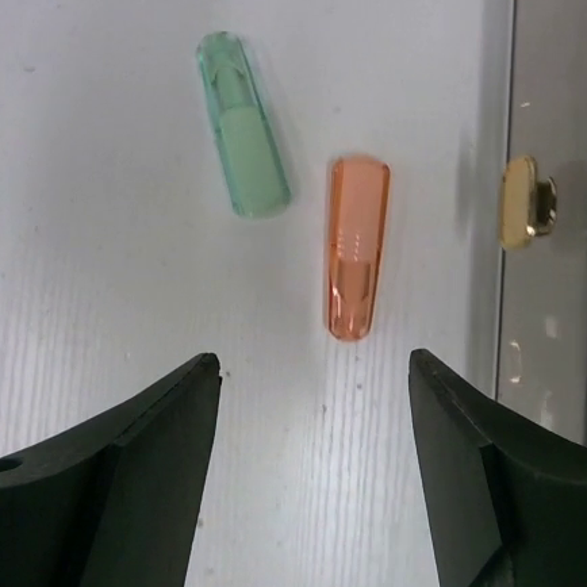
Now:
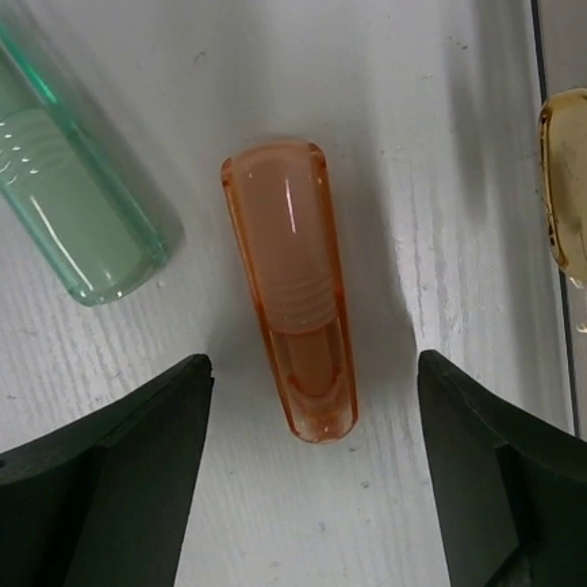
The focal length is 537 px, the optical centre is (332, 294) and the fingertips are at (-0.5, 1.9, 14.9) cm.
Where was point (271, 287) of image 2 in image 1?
[343, 234]
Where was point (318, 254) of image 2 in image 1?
[373, 225]
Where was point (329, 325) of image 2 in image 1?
[368, 265]
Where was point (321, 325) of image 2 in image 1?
[364, 263]
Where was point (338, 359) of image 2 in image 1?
[368, 287]
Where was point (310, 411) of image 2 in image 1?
[342, 314]
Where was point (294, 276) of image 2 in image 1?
[357, 232]
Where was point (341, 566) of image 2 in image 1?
[329, 443]
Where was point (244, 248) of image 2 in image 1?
[333, 208]
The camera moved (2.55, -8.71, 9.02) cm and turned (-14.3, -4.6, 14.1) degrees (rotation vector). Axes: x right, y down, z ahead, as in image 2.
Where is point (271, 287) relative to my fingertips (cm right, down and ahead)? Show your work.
Same point in image 1: (343, 234)
Lens distortion: small
Without the rotation = (343, 234) rotated by (14.3, 4.6, -14.1) degrees = (355, 86)
Shift in y = 86 - 287 = -201 px
Pixels from centre = 86 - 294 = -208 px
Depth = (focal length * move down - pixels from centre * move ahead) / shift = (537 * (-8.71) - (-208) * 9.02) / (-201) = (-4677.27 - (-1876.16)) / (-201) = -2801.11 / (-201) = 13.9 cm
Right of the camera = (x - centre x) * depth / focal length = (271 - 332) * 13.9 / 537 = -1.6 cm
Down from the camera = (y - centre y) * depth / focal length = (287 - 294) * 13.9 / 537 = -0.2 cm
From the fingertips = (right, down, depth) - fingertips = (-1.6, -0.2, 13.9) - (-0.5, 1.9, 14.9) = (-1.1, -2.1, -1.0) cm
Between the fingers? no
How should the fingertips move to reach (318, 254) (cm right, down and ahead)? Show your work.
Same point in image 1: (373, 225)
Lens distortion: small
Without the rotation = (373, 225) rotated by (14.3, 4.6, -14.1) degrees = (384, 67)
Shift in y = 67 - 254 = -187 px
Pixels from centre = 67 - 294 = -227 px
Depth = (focal length * move down - pixels from centre * move ahead) / shift = (537 * (-8.71) - (-227) * 9.02) / (-187) = (-4677.27 - (-2047.54)) / (-187) = -2629.73 / (-187) = 14.1 cm
Right of the camera = (x - centre x) * depth / focal length = (318 - 332) * 14.1 / 537 = -0.4 cm
Down from the camera = (y - centre y) * depth / focal length = (254 - 294) * 14.1 / 537 = -1.1 cm
From the fingertips = (right, down, depth) - fingertips = (-0.4, -1.1, 14.1) - (-0.5, 1.9, 14.9) = (0.1, -3.0, -0.8) cm
Between the fingers? no
